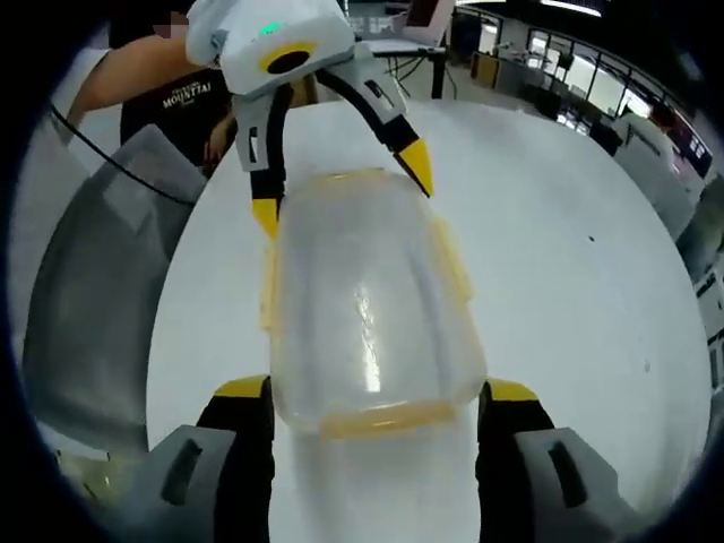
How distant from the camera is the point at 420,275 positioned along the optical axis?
0.14m

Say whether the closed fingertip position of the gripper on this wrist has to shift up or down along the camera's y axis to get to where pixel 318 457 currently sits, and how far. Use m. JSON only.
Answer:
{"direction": "down", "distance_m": 0.080}

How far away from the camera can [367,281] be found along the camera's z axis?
147 mm

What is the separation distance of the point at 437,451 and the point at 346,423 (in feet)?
0.30

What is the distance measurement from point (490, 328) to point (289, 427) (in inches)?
7.24

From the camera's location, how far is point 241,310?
0.20 m

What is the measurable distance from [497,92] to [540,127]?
176.47 inches

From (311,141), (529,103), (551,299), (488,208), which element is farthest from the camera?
(529,103)

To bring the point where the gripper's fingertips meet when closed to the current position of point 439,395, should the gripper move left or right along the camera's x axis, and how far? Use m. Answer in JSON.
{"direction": "right", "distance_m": 0.021}

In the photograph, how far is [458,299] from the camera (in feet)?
0.43

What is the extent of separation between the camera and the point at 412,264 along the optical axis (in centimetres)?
15.0

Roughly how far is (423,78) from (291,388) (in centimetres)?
387.5

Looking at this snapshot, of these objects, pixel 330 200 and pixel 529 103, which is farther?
pixel 529 103

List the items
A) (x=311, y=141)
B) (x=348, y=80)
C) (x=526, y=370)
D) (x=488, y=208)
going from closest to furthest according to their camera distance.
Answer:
(x=348, y=80)
(x=526, y=370)
(x=488, y=208)
(x=311, y=141)

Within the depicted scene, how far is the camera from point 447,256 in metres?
0.15

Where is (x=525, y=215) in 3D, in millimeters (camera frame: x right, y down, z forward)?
(199, -78, 257)

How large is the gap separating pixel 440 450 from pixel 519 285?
168 mm

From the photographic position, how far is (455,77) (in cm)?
336.9

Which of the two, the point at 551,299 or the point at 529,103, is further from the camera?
the point at 529,103

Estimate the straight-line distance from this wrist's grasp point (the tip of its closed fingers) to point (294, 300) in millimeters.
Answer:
73

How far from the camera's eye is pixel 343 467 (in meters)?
0.13

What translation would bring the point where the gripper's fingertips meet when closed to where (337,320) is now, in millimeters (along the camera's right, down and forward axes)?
(-30, -30, 6)

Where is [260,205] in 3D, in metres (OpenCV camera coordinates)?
(-0.085, -0.054, 0.165)

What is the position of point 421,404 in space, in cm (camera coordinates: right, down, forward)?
(2.4, 6.1, 10.0)

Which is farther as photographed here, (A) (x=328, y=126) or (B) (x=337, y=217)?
(A) (x=328, y=126)

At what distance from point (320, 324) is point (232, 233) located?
200 millimetres

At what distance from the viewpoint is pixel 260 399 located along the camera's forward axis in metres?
0.08
